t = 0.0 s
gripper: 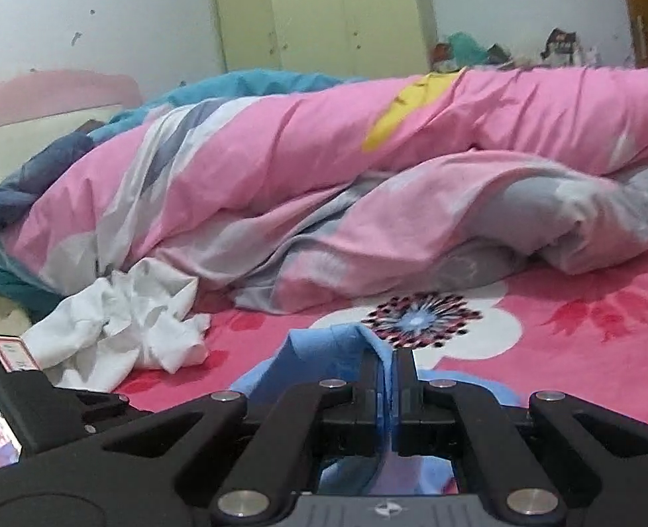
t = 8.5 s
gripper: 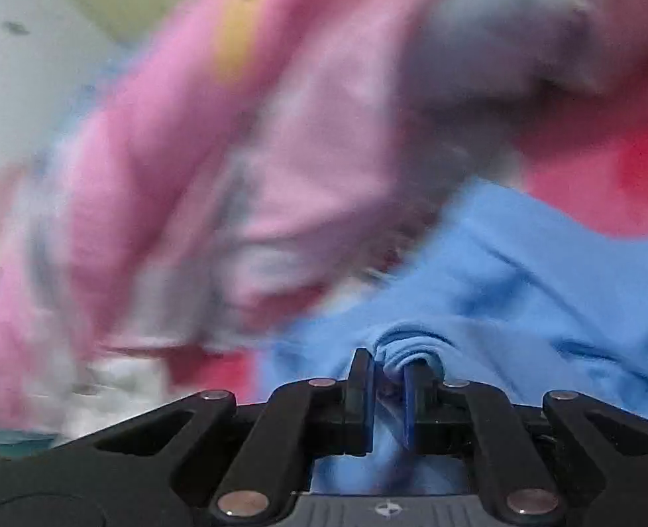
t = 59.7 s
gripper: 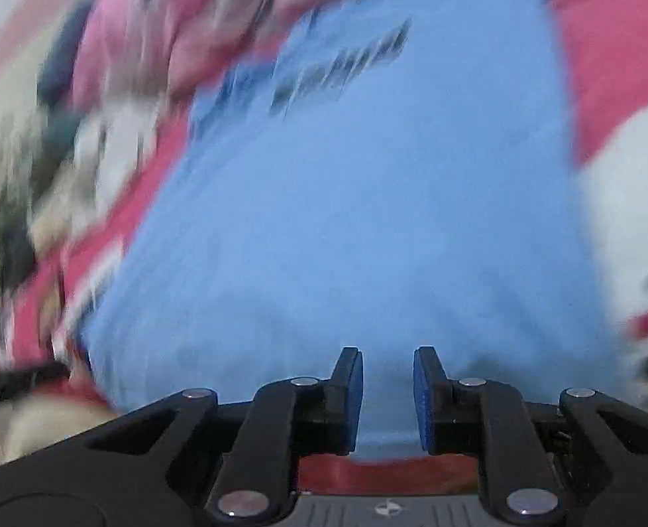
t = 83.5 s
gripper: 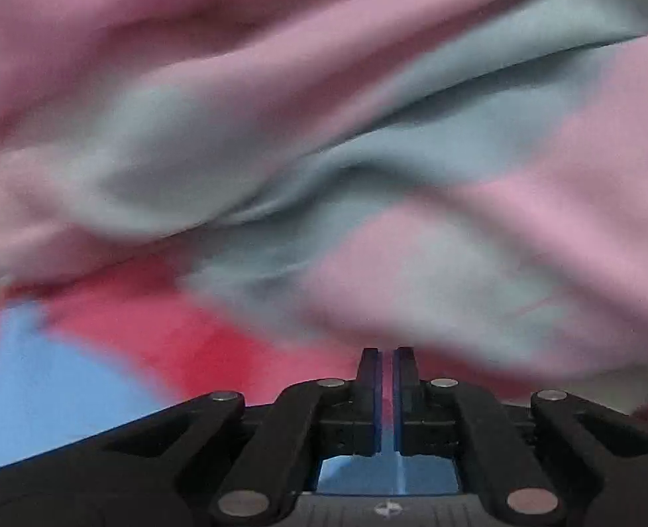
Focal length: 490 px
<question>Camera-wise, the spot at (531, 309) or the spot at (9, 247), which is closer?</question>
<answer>the spot at (531, 309)</answer>
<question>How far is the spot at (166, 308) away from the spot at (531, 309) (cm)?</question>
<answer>17.3 cm</answer>
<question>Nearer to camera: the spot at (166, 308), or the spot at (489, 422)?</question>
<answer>the spot at (489, 422)</answer>
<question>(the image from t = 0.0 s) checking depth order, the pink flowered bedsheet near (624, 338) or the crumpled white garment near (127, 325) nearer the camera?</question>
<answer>the pink flowered bedsheet</answer>
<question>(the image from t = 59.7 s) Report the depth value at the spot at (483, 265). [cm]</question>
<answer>21.3 cm</answer>
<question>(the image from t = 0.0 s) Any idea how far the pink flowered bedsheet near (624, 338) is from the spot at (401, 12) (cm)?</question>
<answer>211.7 cm</answer>
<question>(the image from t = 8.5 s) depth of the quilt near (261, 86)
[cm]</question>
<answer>40.6 cm</answer>
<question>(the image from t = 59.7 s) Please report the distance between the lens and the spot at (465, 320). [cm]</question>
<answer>20.6 cm</answer>
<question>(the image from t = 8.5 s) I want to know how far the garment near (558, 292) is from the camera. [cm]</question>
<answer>17.6 cm</answer>
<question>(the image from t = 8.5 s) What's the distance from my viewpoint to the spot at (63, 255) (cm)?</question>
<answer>46.9 cm</answer>
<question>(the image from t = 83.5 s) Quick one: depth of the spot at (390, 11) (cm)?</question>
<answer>14.1 cm</answer>
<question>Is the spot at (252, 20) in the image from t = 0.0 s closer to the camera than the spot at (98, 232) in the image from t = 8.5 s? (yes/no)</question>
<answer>no</answer>
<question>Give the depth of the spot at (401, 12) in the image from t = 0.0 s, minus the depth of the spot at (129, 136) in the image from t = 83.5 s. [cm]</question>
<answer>191.9 cm</answer>
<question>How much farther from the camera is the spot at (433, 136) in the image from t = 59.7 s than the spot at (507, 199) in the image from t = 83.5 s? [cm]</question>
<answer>16.4 cm</answer>
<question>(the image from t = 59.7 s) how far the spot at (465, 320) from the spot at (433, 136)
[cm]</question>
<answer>13.4 cm</answer>
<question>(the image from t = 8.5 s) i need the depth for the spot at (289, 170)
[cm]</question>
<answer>38.5 cm</answer>
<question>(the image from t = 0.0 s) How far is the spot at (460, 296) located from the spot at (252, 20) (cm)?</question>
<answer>222.6 cm</answer>
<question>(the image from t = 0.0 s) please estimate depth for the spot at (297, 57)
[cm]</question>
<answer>231.4 cm</answer>
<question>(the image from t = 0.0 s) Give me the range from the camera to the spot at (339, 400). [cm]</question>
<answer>9.6 cm</answer>
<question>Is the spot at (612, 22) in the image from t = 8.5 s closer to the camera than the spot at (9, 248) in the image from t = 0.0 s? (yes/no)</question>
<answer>yes</answer>
